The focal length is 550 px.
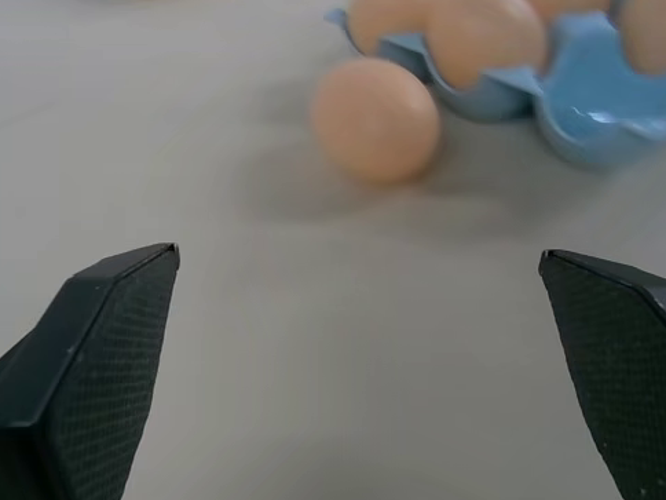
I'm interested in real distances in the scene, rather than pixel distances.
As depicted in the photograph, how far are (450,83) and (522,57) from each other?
26mm

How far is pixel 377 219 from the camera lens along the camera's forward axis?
0.18m

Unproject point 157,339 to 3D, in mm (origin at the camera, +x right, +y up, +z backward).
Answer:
(-30, -15, -92)

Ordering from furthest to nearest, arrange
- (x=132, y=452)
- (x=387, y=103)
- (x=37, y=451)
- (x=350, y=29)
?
1. (x=350, y=29)
2. (x=387, y=103)
3. (x=132, y=452)
4. (x=37, y=451)

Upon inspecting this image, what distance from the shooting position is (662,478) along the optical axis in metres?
0.07

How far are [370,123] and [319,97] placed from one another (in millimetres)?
22

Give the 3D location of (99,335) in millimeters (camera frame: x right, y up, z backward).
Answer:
(-29, -11, -67)

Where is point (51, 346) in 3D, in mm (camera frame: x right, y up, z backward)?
(-33, -11, -63)

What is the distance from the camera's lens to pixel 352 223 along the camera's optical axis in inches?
7.04

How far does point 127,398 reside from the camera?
0.08m

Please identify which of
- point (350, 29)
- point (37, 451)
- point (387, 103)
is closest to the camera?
point (37, 451)

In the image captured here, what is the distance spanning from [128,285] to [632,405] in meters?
0.07

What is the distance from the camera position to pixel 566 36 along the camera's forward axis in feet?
0.62

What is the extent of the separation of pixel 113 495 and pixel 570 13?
0.21 metres

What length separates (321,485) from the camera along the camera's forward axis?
4.18 inches

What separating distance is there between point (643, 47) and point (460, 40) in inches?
2.80

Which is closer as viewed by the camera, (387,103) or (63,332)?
(63,332)

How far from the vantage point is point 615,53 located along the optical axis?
0.625 ft

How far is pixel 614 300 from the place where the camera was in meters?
0.08

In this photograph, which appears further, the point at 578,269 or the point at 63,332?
the point at 578,269

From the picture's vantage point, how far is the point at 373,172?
0.18 metres

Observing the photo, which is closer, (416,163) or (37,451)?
(37,451)

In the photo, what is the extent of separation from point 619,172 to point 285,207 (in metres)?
0.12
